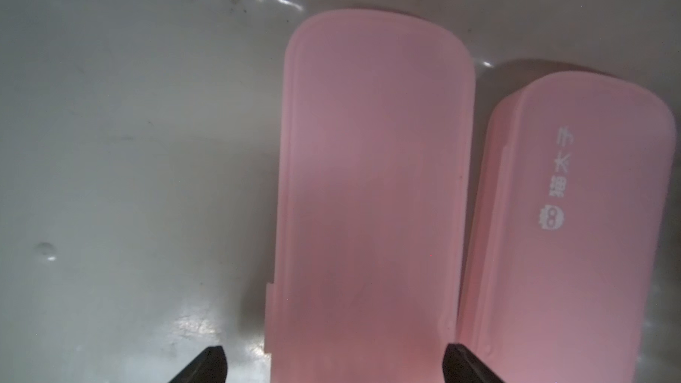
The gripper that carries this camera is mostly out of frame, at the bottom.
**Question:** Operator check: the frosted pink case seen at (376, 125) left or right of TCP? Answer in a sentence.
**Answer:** With the gripper as reference, the frosted pink case seen at (376, 125) sits to the right.

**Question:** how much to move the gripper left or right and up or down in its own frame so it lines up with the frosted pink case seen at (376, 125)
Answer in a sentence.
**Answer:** Aligning the claw with the frosted pink case seen at (376, 125) in the gripper's own frame takes 1.4 cm right and 7.5 cm up.

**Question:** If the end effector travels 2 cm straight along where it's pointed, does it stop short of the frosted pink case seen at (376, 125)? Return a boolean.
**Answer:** True

